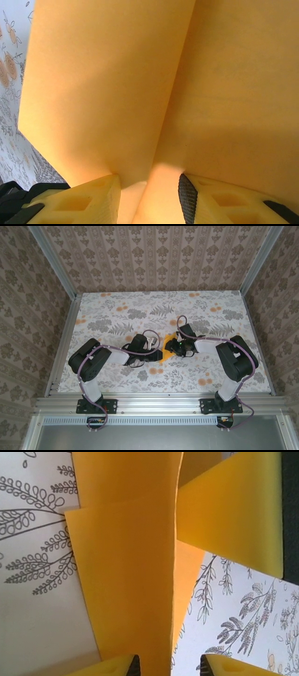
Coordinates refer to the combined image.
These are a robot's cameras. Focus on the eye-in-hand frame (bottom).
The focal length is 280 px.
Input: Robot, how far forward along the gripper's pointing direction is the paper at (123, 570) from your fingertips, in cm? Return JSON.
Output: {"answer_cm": 1.6}
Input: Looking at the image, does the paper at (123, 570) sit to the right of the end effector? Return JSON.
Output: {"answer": false}
